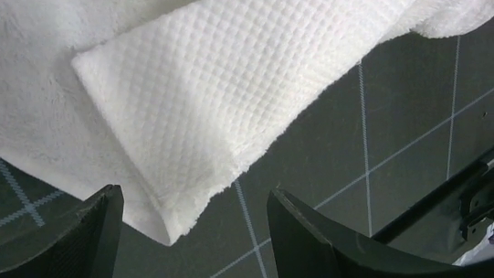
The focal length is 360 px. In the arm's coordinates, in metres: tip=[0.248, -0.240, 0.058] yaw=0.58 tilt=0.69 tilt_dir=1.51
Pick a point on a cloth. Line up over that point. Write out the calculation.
Cloth: pixel (141, 60)
Going straight down, the gripper lands at: (177, 178)
Gap right in the picture: about -0.014 m
Gap up in the picture: about 0.053 m
Picture right, in the arm's axes = (cos(yaw), sin(yaw)) = (cos(0.58), sin(0.58)) = (0.836, 0.548)
Picture up, in the arm's axes = (-sin(yaw), cos(yaw)) = (-0.548, 0.836)
Move = gap right * picture right + gap up * picture up = -0.014 * (0.836, 0.548) + 0.053 * (-0.548, 0.836) = (-0.041, 0.037) m
New position = tip + move = (0.248, -0.240) + (-0.041, 0.037) = (0.207, -0.203) m
Distance to move = sqrt((-0.041)^2 + 0.037^2) = 0.055 m
Lined up already (within 0.02 m)? 0.055 >= 0.02, so no
